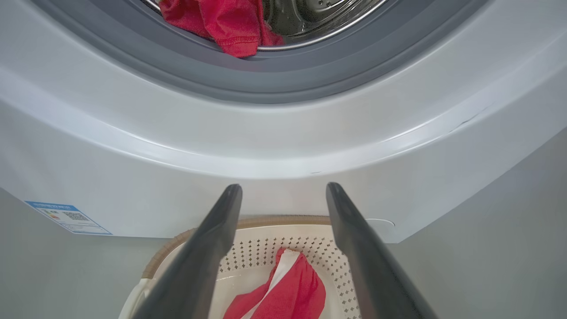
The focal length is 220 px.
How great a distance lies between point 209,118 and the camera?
19.1cm

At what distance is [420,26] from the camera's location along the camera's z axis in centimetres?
13.3

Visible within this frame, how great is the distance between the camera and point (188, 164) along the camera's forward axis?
21.9cm

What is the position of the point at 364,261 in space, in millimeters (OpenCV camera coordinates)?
(25, 28, 66)

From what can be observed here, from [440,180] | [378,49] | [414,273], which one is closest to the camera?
[378,49]

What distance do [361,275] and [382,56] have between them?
14.9 cm

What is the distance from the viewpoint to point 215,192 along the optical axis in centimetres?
25.4

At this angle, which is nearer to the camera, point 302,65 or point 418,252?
point 302,65

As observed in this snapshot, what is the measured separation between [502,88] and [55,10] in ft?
1.03

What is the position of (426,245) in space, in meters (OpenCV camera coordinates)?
(0.302, 0.156, 0.451)

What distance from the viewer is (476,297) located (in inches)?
15.73

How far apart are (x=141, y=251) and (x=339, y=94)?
0.42m

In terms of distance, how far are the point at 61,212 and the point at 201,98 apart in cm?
30.0

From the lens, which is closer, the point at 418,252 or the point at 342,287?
the point at 342,287

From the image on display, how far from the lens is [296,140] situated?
0.21 metres

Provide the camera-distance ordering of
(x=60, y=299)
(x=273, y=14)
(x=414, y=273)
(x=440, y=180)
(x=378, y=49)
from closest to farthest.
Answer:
(x=378, y=49) < (x=273, y=14) < (x=440, y=180) < (x=60, y=299) < (x=414, y=273)

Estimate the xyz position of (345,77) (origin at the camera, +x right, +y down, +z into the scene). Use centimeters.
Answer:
(4.6, -7.2, 16.2)

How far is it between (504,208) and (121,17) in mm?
829

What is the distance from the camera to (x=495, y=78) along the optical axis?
0.503 ft

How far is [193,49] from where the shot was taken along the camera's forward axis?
0.18 meters

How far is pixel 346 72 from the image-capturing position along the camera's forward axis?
0.16 metres

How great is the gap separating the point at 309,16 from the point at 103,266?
1.576 ft

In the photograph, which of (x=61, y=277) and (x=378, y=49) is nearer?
(x=378, y=49)
